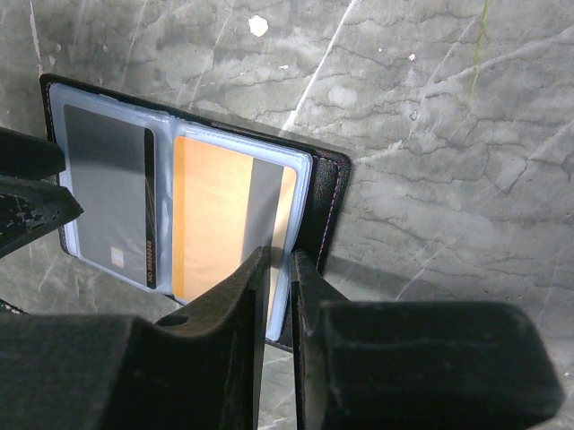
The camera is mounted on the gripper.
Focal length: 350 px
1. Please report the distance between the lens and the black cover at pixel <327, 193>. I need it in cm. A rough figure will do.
14 cm
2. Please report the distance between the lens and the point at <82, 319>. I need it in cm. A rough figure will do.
3 cm
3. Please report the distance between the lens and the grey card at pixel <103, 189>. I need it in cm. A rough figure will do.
17 cm
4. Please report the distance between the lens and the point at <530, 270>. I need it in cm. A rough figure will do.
12 cm
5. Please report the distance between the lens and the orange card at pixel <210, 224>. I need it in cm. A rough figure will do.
16 cm
